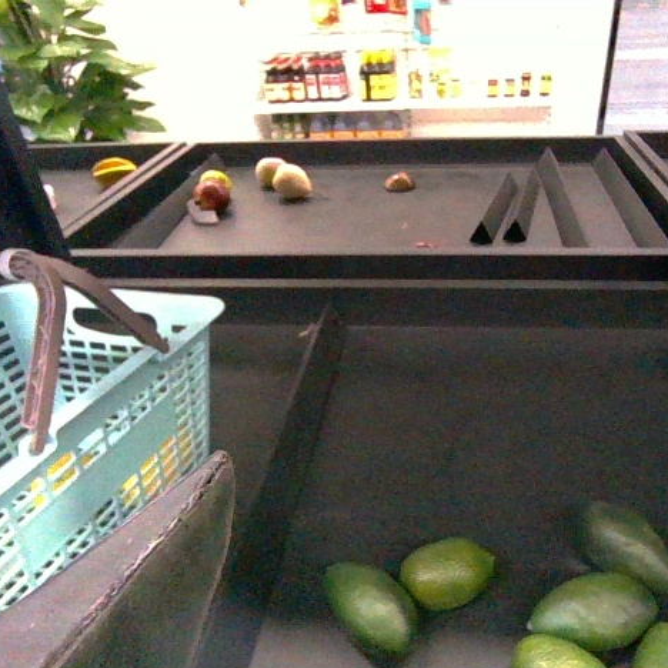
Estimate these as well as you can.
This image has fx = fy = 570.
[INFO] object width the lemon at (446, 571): 7.2 cm
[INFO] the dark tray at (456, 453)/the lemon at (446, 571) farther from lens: the dark tray
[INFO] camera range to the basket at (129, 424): 48.0 cm
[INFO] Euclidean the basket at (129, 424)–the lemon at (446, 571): 29.9 cm
